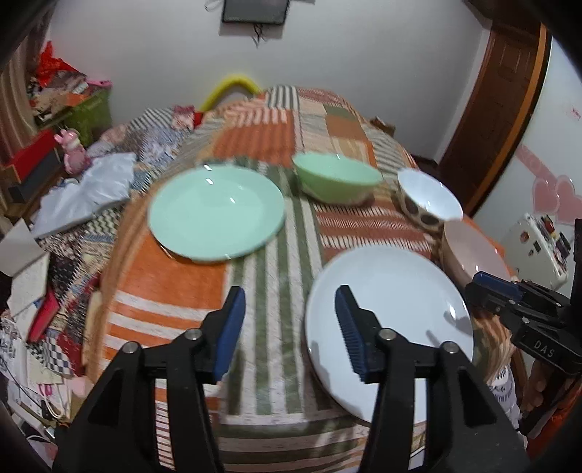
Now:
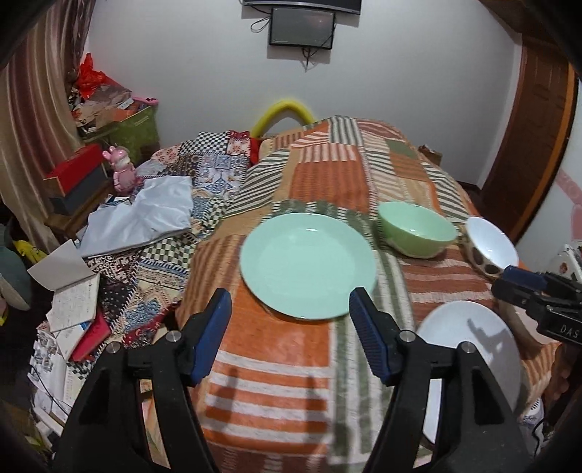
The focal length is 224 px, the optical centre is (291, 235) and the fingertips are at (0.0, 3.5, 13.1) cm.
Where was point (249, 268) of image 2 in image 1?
[156, 218]
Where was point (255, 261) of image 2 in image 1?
[164, 211]
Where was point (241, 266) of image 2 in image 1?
[150, 216]
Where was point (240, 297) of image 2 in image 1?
[146, 244]
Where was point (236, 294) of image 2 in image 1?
[143, 242]
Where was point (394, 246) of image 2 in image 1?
[311, 194]
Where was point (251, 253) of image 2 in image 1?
[161, 205]
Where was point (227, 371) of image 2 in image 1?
[126, 312]
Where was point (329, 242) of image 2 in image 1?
[238, 191]
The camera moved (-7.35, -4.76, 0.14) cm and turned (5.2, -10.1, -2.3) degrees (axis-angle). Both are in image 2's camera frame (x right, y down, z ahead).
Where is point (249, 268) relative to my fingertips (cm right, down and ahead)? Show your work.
Same point in image 1: (156, 218)
Lens distortion: too large to triangulate
Depth by eye ≈ 27.9 cm
Right of the camera ≈ -5.4 cm
Down from the camera ≈ 4.2 cm
From the fingertips = (right, down, depth) − fingertips = (-5.4, 4.2, 27.9) − (0.0, 3.5, 13.1) = (-5.4, 0.7, 14.8) cm
Would the fingertips close on that exact spot? no
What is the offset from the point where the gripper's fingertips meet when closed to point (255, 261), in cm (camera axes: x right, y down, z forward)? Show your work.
Same point in image 1: (164, 211)
Lens distortion: too large to triangulate
Depth by eye ≈ 29.3 cm
Right of the camera = (x − centre x) × depth / focal length = (255 − 291) × 29.3 / 224 = -4.7 cm
Down from the camera = (y − centre y) × depth / focal length = (261 − 235) × 29.3 / 224 = 3.4 cm
From the fingertips = (right, down, depth) − fingertips = (-4.7, 3.4, 29.3) − (0.0, 3.5, 13.1) = (-4.7, -0.1, 16.2) cm
Would the fingertips close on that exact spot? no
